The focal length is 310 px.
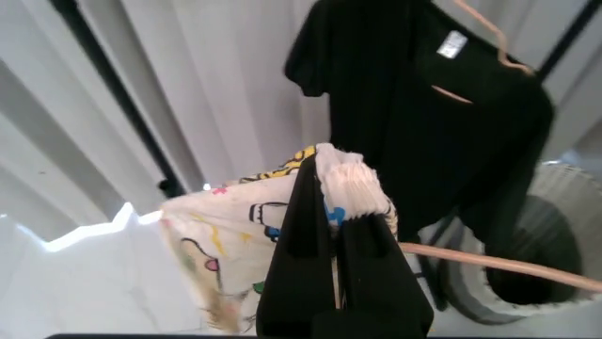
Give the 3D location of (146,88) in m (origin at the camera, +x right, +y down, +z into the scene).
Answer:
(-0.414, -0.225, 0.834)

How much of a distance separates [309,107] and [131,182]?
27.64 inches

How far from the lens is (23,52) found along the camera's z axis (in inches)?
26.77

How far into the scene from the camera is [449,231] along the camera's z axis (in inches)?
40.50

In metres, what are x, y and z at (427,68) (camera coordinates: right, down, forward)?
(0.191, -0.148, 0.443)

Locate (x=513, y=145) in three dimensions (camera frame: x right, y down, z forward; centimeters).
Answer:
(30.3, -3.4, 42.2)

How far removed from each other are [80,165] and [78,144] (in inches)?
4.02

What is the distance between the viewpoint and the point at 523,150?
0.41 meters

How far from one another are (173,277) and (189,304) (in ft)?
0.42

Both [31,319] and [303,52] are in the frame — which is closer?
[303,52]

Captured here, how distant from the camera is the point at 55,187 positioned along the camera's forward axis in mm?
1006

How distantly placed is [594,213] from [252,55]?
1052mm

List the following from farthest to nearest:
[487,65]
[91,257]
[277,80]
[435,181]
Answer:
[91,257] → [277,80] → [435,181] → [487,65]

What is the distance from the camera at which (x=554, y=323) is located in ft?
3.39

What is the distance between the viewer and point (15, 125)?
0.81 m

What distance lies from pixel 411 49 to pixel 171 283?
1.14m

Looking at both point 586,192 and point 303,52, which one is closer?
point 303,52

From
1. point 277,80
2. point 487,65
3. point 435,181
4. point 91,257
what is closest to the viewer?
point 487,65

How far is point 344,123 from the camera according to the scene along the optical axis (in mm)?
664

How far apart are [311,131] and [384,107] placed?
43.6 centimetres

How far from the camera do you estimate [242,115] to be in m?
0.91

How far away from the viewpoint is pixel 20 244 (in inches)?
49.34

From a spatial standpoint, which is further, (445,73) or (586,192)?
(586,192)
